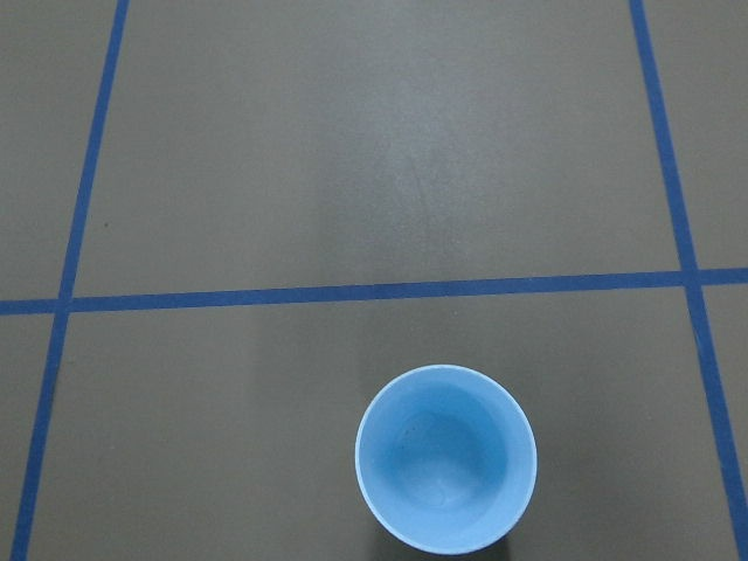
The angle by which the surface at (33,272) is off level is 0 degrees.
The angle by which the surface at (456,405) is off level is 79 degrees.
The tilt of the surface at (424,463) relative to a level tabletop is 7 degrees.
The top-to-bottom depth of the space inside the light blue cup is 8 cm.
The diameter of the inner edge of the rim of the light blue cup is 7 cm.
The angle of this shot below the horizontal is 71 degrees.
